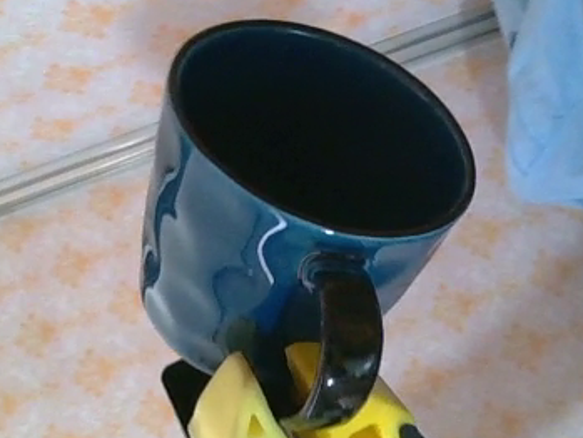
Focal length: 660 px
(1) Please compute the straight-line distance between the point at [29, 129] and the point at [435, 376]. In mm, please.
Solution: roughly 556 mm
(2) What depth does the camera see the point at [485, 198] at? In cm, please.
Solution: Roughly 78.1 cm.
